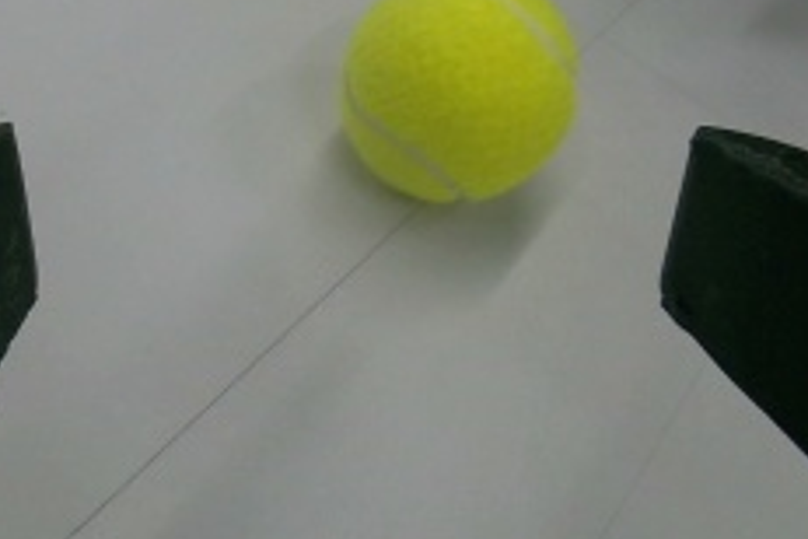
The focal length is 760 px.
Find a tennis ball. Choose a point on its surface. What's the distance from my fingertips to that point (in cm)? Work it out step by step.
Where the fingertips would meet: at (333, 197), depth ~ 10.8 cm
Tennis ball: at (463, 61), depth ~ 18.8 cm
Ahead = object depth - fingertip depth = 18.8 - 10.8 = 8.0 cm
Right of the fingertips ~ 3.6 cm
Down from the fingertips ~ -3.7 cm
Total distance = sqrt(ahead**2 + right**2 + down**2) = sqrt(8.0**2 + 3.6**2 + (-3.7)**2) = 9.5 cm
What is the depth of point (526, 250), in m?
0.231
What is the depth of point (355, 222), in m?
0.226
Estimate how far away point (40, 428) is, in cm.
17.7
